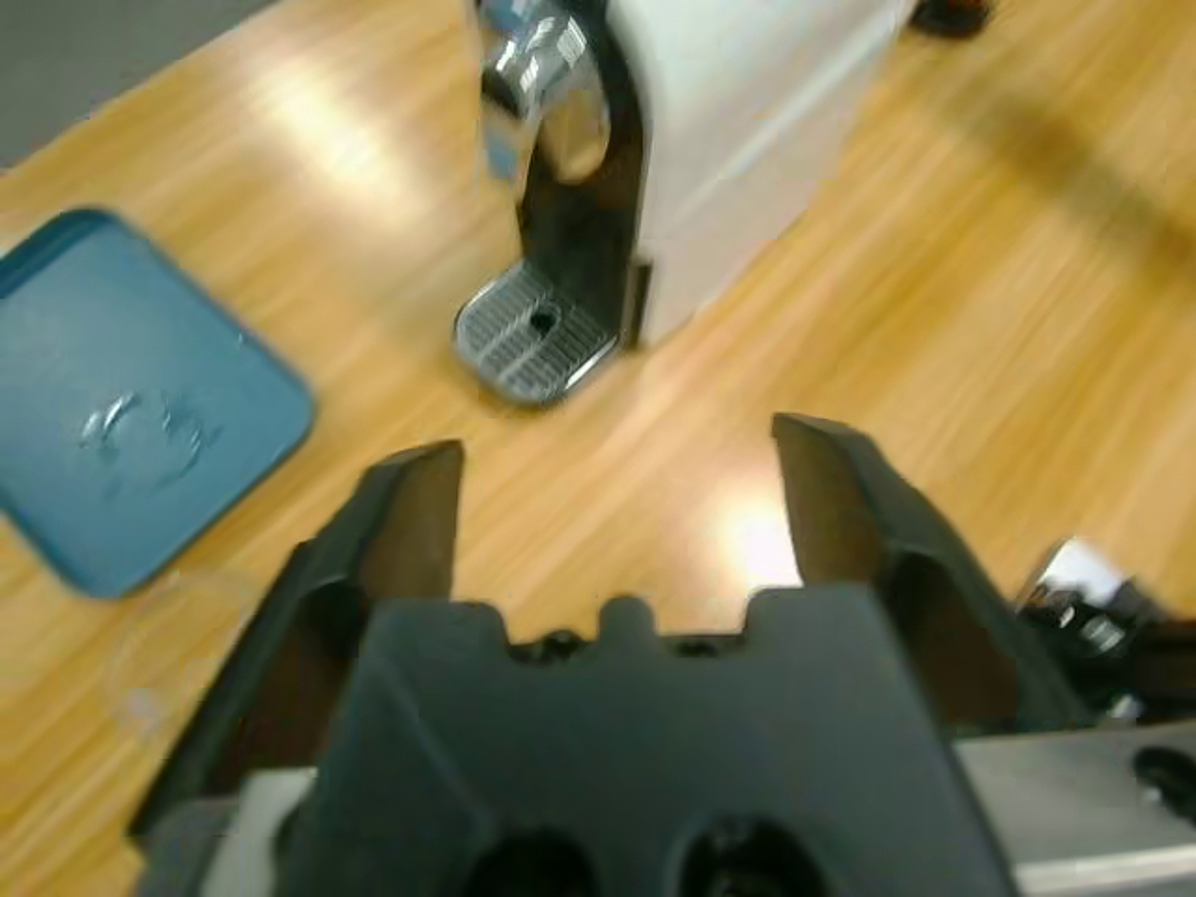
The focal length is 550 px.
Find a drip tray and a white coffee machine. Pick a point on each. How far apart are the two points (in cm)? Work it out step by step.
Drip tray: pixel (529, 341), depth ≈ 33.5 cm
White coffee machine: pixel (662, 135), depth ≈ 19.5 cm
Offset in the image plane ≈ 7.6 cm
Depth offset = 33.5 − 19.5 = 14.0 cm
Distance = √(offset in the image plane² + depth offset²) = √(7.6² + 14.0²) = 15.9 cm
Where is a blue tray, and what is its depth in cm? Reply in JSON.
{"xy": [146, 412], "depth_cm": 33.0}
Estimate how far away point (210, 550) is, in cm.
31.4
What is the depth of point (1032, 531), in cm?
34.9
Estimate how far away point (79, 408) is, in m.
0.328
